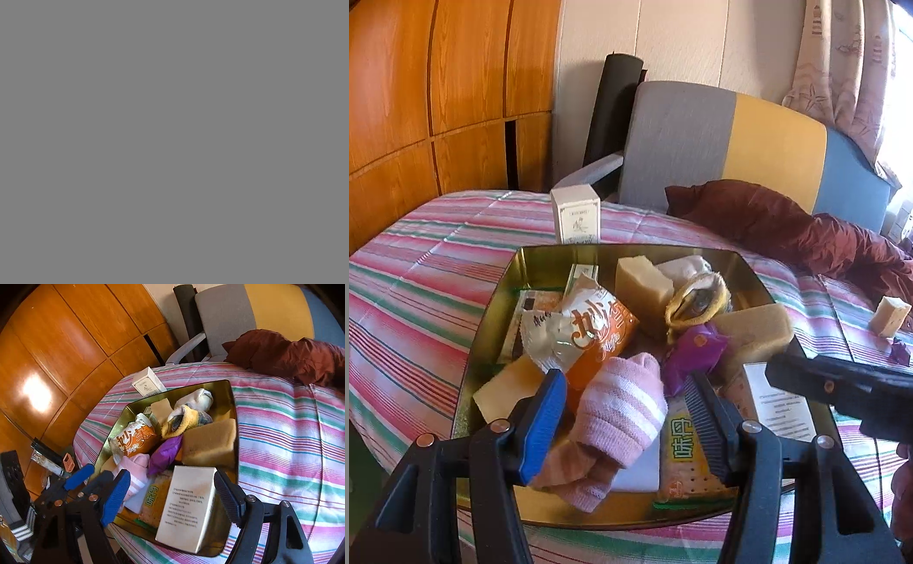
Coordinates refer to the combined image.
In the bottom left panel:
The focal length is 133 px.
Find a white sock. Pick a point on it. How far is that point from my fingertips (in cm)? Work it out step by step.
Where the fingertips would meet: at (172, 471), depth ≈ 12.9 cm
White sock: at (200, 397), depth ≈ 22.9 cm
Ahead = object depth - fingertip depth = 22.9 - 12.9 = 10.0 cm
Right of the fingertips ≈ 5.0 cm
Down from the fingertips ≈ -10.3 cm
Straight-line distance = √(ahead² + right² + down²) = √(10.0² + 5.0² + (-10.3)²) = 15.2 cm
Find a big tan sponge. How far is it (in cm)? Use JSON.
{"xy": [211, 441], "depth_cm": 15.5}
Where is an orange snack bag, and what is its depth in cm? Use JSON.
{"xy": [133, 441], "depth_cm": 22.7}
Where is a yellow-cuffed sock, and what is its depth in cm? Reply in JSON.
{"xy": [183, 419], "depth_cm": 18.9}
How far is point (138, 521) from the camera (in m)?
0.172
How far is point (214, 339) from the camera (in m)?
0.709
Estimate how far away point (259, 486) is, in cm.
14.4
